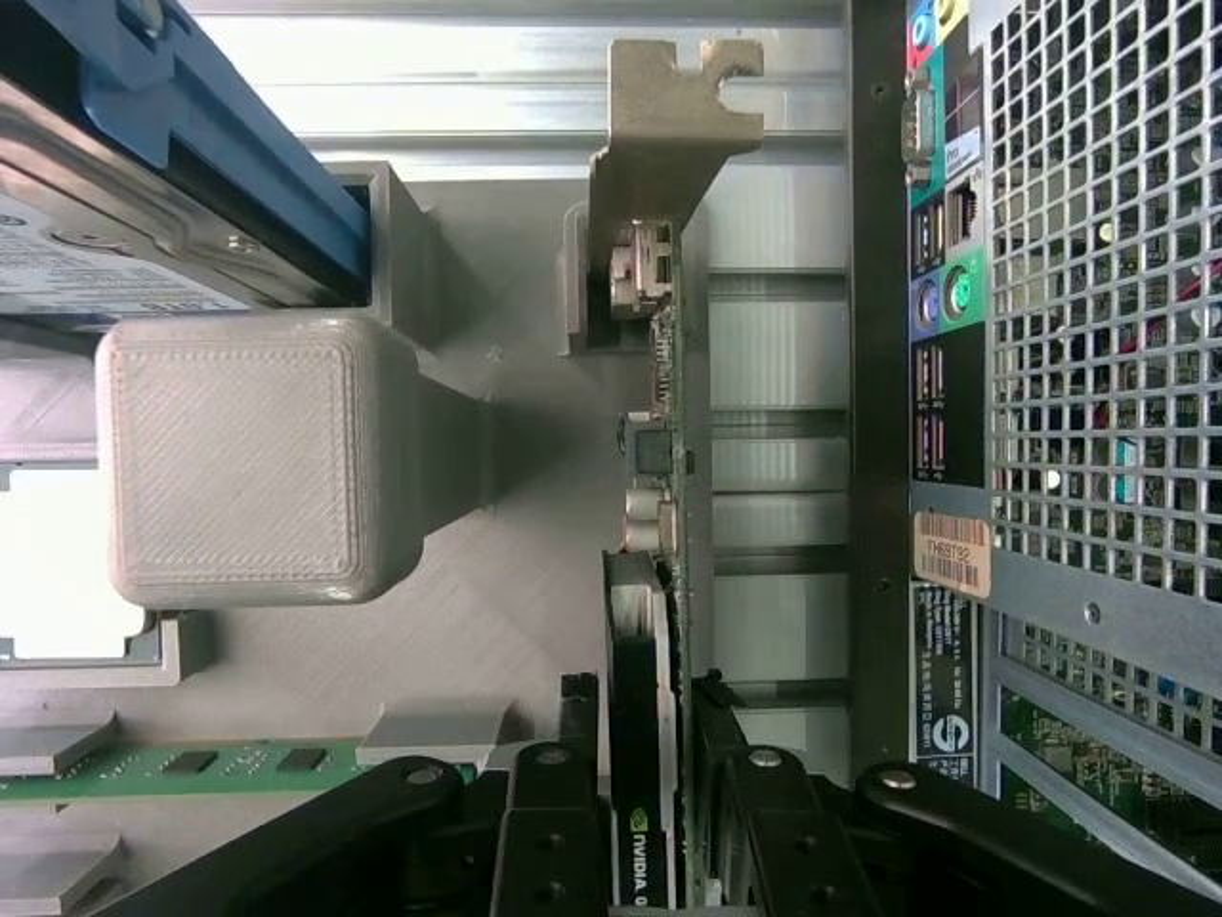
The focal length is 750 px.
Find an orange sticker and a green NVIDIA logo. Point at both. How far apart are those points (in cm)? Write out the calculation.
Orange sticker: pixel (951, 554), depth ~ 18.2 cm
Green NVIDIA logo: pixel (638, 816), depth ~ 13.6 cm
Gap in the image plane ~ 8.8 cm
Depth gap = 18.2 - 13.6 = 4.6 cm
Straight-line distance = sqrt(gap in the image plane**2 + depth gap**2) = sqrt(8.8**2 + 4.6**2) = 9.9 cm
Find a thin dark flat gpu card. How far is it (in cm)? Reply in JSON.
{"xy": [646, 631], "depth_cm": 13.6}
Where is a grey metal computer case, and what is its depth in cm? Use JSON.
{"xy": [1108, 289], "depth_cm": 12.6}
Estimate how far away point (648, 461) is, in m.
0.145
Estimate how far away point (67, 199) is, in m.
0.101
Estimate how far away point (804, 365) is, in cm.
21.7
